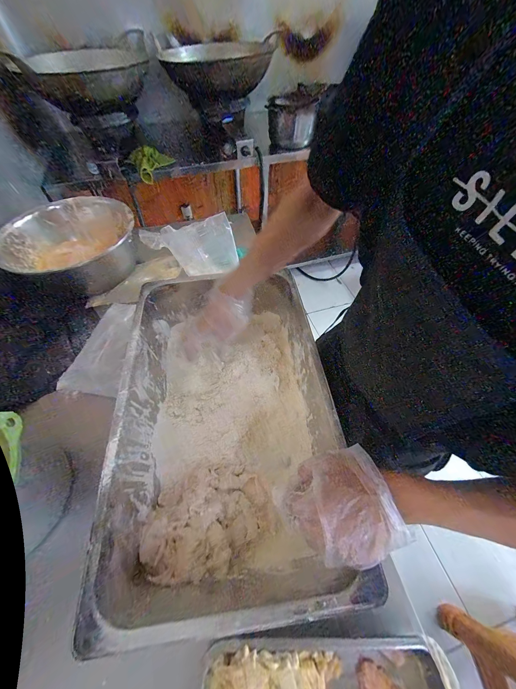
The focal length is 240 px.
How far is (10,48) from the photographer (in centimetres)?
78.7

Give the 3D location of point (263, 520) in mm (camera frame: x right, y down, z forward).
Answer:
(9, 281, 382)

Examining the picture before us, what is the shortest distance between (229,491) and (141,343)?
306 millimetres

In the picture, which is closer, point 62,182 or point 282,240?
point 282,240

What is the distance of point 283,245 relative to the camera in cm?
42.4

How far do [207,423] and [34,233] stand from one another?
783mm

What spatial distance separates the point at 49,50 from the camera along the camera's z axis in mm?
954

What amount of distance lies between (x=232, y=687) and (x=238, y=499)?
185 millimetres

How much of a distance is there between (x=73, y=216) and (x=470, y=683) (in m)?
1.876

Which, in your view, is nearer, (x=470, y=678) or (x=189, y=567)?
(x=189, y=567)

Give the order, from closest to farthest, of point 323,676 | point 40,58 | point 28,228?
point 323,676 < point 28,228 < point 40,58

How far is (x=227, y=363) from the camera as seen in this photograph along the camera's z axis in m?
0.522

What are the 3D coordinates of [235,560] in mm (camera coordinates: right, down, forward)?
(-32, 311, 343)

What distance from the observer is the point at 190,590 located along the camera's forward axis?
12.19 inches

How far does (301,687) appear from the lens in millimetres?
284

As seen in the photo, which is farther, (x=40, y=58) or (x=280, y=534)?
(x=40, y=58)

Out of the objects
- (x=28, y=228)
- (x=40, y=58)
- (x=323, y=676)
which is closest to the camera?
(x=323, y=676)

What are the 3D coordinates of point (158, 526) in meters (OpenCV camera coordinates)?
(-0.148, 0.272, 0.355)

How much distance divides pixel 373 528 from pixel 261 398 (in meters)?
0.283

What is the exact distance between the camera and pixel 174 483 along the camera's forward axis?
1.328 feet

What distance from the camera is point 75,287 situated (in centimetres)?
63.8

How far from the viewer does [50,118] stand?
0.866 m

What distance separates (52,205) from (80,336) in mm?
439
